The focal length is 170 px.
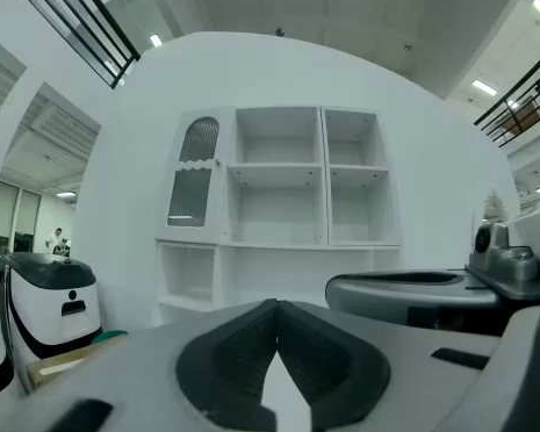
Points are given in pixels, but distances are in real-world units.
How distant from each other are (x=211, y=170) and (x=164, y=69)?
1710mm

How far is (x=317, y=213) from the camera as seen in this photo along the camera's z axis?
738mm

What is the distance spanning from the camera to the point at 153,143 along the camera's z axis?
3.581 ft

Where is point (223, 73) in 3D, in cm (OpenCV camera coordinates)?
(-38.6, -115.9, 117.5)

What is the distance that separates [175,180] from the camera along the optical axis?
27.78 inches

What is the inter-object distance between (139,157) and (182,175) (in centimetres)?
73.2

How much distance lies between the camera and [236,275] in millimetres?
823

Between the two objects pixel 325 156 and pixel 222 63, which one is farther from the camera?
pixel 222 63

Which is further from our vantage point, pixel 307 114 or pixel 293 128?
pixel 293 128

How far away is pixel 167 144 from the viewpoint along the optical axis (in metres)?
1.07

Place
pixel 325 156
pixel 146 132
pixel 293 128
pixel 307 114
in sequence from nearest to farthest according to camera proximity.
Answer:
pixel 325 156 < pixel 307 114 < pixel 293 128 < pixel 146 132

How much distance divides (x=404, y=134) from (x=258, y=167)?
3.242 ft

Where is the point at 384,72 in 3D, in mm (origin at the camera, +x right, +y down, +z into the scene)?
(937, -1188, 1033)

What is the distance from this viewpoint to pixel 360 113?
0.69 meters

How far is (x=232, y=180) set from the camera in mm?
777

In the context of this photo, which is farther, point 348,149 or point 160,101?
point 160,101

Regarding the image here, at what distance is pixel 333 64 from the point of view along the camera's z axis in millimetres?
1088

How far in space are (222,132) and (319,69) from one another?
103.4 cm

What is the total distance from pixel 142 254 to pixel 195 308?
59.1 cm

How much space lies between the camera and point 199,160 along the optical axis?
0.70 metres

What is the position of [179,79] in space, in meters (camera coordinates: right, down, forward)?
(-0.820, -1.220, 1.238)

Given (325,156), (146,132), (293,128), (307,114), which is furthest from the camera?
(146,132)

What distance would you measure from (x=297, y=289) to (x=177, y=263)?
0.59 metres
